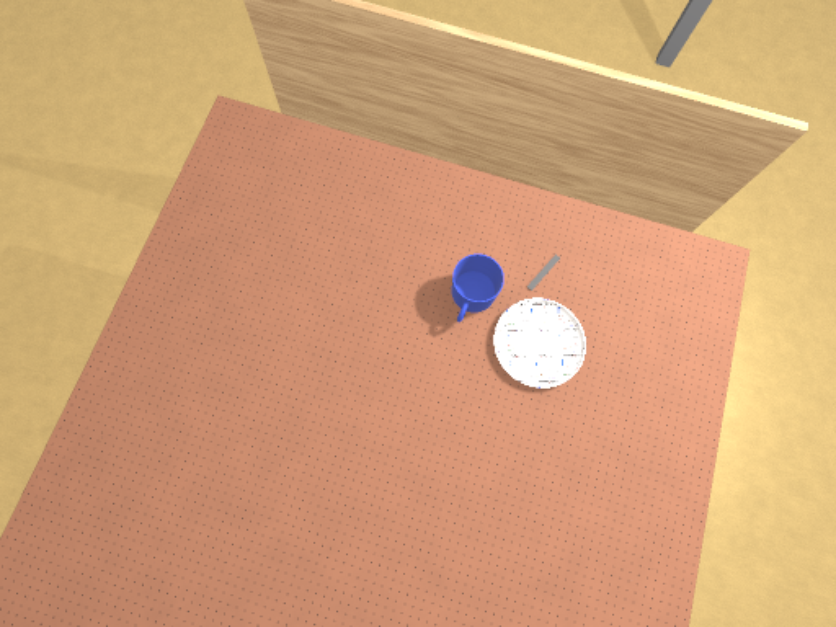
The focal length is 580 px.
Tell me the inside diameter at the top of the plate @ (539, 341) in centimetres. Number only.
18
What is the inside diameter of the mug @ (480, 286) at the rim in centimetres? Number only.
9
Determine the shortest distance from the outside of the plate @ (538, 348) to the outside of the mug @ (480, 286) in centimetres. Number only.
3
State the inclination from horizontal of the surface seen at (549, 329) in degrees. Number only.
0
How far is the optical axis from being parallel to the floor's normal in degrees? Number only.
16
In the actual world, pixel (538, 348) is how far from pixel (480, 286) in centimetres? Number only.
17
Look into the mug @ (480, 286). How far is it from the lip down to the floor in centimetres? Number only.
8
